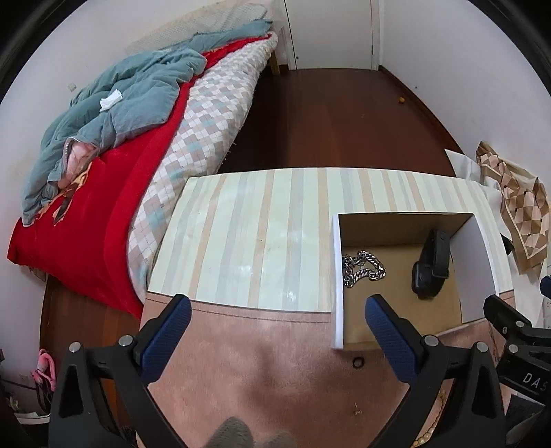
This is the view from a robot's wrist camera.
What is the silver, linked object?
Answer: It is a metal chain.
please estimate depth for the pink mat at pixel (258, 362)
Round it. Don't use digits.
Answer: twenty centimetres
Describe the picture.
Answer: A robot or gripper camera looks over a table with an open box holding a chain and a black object, with a bed covered in red and blue bedding and a white door behind it.
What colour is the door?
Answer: White.
